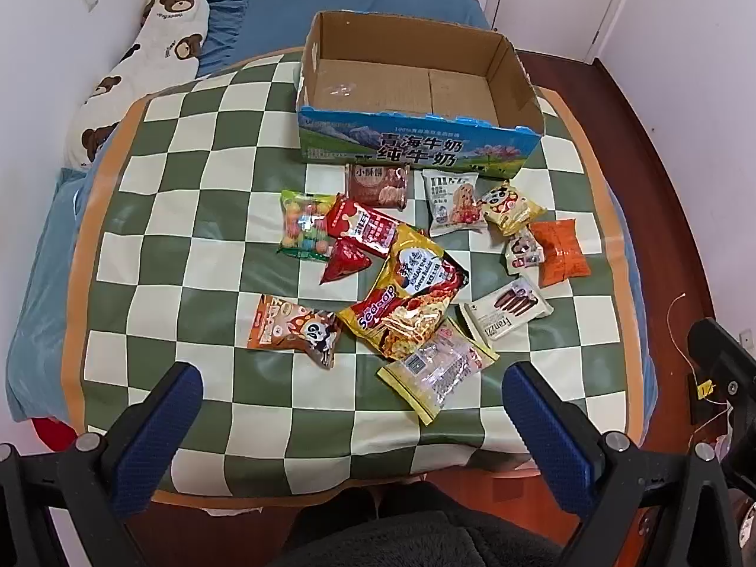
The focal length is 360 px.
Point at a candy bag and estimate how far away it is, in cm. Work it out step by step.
Pixel: (305, 231)
Endpoints: (305, 258), (308, 195)
Size in pixels = √((308 - 305)² + (258 - 195)²) = 63 px
Actual size ≈ 9.0 cm
Distance from the camera = focal length · actual size / size in pixels = 360 · 9.0 / 63 = 51.4 cm
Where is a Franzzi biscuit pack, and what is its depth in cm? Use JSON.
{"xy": [506, 311], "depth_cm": 45.7}
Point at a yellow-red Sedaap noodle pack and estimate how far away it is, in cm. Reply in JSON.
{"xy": [403, 300], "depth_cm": 45.2}
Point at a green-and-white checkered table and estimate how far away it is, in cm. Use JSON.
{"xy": [207, 187], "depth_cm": 50.5}
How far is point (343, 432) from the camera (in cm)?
39.9
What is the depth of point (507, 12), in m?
1.676
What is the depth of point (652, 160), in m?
1.548
